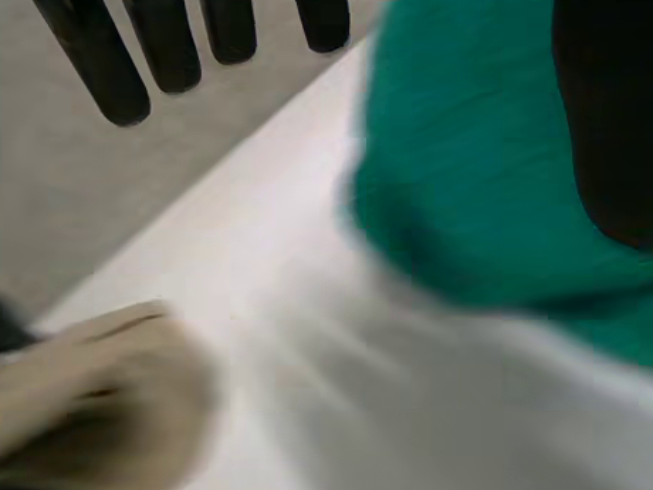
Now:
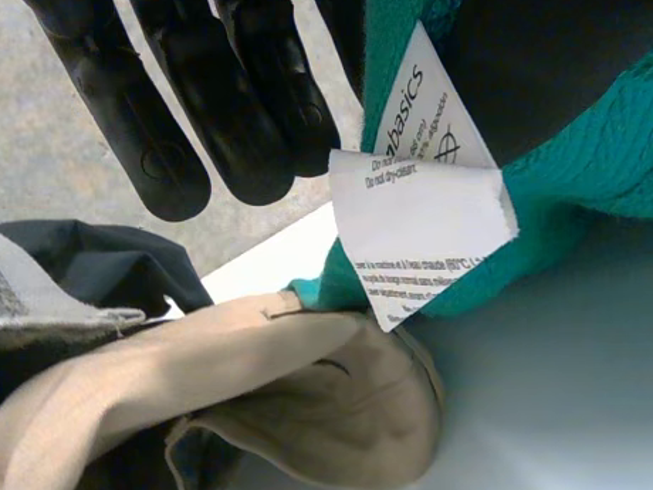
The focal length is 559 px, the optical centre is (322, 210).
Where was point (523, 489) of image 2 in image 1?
[263, 471]
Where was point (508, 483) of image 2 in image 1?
[255, 468]
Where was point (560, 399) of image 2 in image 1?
[302, 383]
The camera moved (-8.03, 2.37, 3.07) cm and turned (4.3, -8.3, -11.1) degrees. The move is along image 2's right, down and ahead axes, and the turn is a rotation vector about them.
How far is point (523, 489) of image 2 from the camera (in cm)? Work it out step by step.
In image 1: (263, 471)
Lens distortion: small
Corrected for the turn = (263, 471) rotated by (-4.3, 8.3, 11.1) degrees = (288, 511)
Shift in x = 288 − 523 = -235 px
Pixels from centre = 288 − 322 = -34 px
Depth = (focal length × move right − pixels from centre × move ahead) ÷ shift = (559 × (-8.03) − (-34) × 3.07) ÷ (-235) = (-4488.77 − (-104.38)) ÷ (-235) = -4384.39 ÷ (-235) = 18.7 cm
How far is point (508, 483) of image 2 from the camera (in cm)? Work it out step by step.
In image 1: (255, 468)
Lens distortion: small
Corrected for the turn = (255, 468) rotated by (-4.3, 8.3, 11.1) degrees = (281, 506)
Shift in x = 281 − 508 = -227 px
Pixels from centre = 281 − 322 = -41 px
Depth = (focal length × move right − pixels from centre × move ahead) ÷ shift = (559 × (-8.03) − (-41) × 3.07) ÷ (-227) = (-4488.77 − (-125.87)) ÷ (-227) = -4362.9 ÷ (-227) = 19.2 cm
